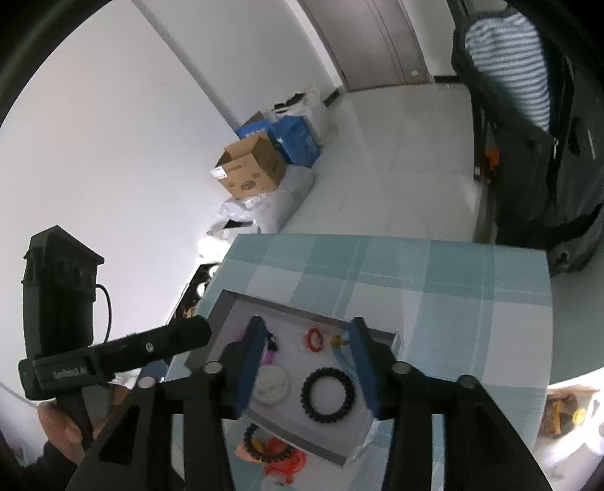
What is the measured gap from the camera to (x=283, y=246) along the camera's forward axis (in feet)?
1.065

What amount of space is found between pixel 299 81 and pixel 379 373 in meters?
1.981

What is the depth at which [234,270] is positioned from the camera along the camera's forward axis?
0.340 metres

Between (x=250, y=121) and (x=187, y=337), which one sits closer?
(x=187, y=337)

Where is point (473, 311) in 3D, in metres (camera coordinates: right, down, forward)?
(0.149, 0.044, 0.168)

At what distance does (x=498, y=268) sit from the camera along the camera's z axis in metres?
0.173

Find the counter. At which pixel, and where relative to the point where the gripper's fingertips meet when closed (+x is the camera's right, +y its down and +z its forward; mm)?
(434, 287), offset (120, -12, 71)

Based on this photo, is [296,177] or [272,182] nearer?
[272,182]

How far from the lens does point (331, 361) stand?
203 mm

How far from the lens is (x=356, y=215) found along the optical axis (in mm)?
886

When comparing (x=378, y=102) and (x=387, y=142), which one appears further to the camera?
(x=378, y=102)

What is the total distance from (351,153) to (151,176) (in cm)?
100.5

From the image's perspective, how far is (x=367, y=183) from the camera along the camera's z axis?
96.3cm

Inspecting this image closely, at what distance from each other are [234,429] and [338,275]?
0.698 ft

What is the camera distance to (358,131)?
127.6 centimetres

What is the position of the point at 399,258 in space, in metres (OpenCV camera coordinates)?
(0.098, -0.004, 0.235)

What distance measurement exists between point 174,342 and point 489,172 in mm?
992

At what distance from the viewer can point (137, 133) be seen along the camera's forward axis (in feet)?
2.208
